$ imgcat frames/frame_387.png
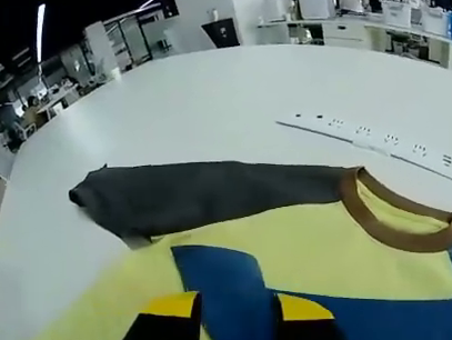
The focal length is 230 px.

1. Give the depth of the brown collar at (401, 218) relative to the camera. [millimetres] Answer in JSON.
{"result_mm": 164}
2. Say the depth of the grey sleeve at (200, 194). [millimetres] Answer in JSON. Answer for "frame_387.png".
{"result_mm": 259}
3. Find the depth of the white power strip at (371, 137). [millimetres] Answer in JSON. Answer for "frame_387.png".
{"result_mm": 268}
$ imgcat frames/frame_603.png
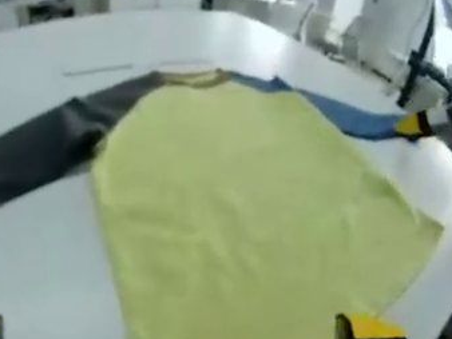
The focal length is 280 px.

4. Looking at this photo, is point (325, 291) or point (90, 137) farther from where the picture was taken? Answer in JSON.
{"result": "point (90, 137)"}
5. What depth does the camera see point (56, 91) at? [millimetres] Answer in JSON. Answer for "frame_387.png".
{"result_mm": 3930}
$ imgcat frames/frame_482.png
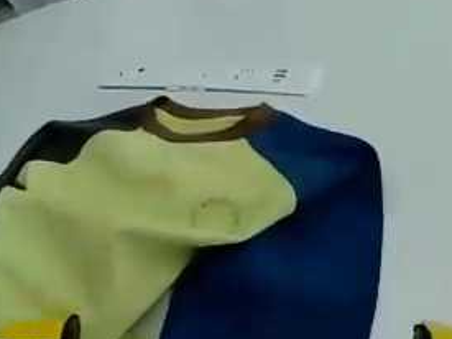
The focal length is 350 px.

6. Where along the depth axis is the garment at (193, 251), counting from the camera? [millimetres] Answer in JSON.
{"result_mm": 215}
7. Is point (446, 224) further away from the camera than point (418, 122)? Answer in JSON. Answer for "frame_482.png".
{"result": false}
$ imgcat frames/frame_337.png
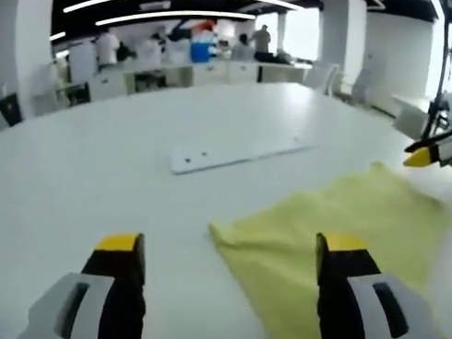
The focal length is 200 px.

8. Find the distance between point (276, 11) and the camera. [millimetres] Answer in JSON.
{"result_mm": 4412}
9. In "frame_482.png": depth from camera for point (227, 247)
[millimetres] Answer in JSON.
{"result_mm": 219}
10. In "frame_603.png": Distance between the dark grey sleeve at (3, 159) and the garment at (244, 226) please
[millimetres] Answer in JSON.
{"result_mm": 252}
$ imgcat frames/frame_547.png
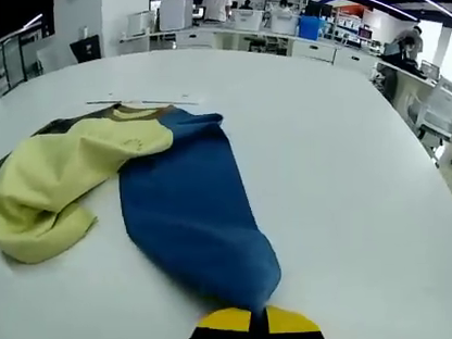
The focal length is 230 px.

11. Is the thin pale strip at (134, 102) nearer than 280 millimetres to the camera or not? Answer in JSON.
{"result": false}
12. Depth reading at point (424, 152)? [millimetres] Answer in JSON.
{"result_mm": 321}
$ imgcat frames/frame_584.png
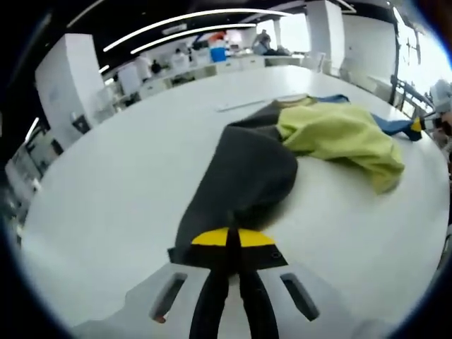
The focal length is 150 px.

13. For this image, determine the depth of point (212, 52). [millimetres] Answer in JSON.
{"result_mm": 1822}
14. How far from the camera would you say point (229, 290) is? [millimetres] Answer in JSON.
{"result_mm": 96}
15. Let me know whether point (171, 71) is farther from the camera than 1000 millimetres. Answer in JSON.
{"result": true}
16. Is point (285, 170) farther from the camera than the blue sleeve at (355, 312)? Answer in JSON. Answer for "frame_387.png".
{"result": true}
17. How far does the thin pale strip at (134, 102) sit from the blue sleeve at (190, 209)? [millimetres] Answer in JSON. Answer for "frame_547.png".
{"result_mm": 339}
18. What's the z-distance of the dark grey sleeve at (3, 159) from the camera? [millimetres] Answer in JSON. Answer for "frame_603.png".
{"result_mm": 230}
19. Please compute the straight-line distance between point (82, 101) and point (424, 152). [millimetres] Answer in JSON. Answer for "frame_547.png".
{"result_mm": 775}
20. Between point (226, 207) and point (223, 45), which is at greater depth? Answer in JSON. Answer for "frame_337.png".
{"result": "point (223, 45)"}
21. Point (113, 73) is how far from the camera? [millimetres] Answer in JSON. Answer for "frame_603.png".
{"result_mm": 431}
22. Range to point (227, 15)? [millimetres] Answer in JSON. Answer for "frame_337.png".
{"result_mm": 4802}
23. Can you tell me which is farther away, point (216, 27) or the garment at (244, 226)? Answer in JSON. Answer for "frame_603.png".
{"result": "point (216, 27)"}
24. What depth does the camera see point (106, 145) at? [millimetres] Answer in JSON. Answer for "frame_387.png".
{"result_mm": 471}
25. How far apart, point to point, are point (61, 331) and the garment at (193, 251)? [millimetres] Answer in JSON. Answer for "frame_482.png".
{"result_mm": 129}
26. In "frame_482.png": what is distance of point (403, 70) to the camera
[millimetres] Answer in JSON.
{"result_mm": 339}
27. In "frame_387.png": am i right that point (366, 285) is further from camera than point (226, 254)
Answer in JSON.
{"result": false}
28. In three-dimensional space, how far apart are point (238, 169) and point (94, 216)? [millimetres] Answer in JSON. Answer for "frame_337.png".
{"result_mm": 226}
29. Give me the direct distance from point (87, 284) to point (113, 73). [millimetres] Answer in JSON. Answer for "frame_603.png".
{"result_mm": 371}
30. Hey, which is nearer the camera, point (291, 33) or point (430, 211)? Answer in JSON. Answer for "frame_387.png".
{"result": "point (430, 211)"}
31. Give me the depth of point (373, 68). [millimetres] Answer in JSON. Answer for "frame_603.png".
{"result_mm": 4147}
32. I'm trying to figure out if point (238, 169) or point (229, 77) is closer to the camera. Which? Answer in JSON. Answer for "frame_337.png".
{"result": "point (238, 169)"}
